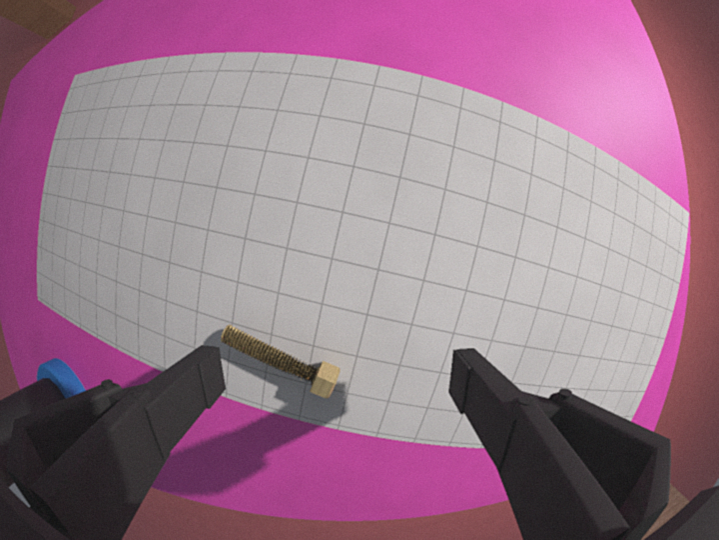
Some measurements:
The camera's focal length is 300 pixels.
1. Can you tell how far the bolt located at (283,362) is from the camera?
roughly 153 mm
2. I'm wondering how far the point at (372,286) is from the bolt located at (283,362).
roughly 64 mm
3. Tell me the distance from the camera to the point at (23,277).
roughly 170 mm
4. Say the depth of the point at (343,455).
roughly 175 mm
